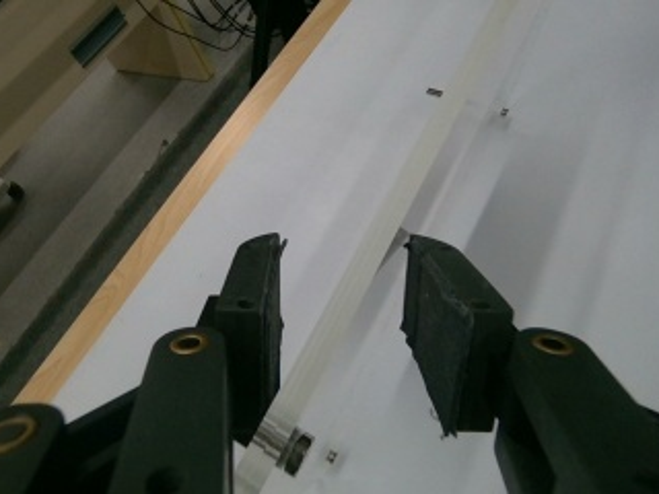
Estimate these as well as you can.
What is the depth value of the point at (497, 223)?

Depth: 0.344 m.

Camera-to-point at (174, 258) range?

Roughly 0.408 m from the viewpoint.

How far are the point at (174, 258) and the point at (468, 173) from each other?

I'd say 0.270 m.

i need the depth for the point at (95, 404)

Around 0.347 m.

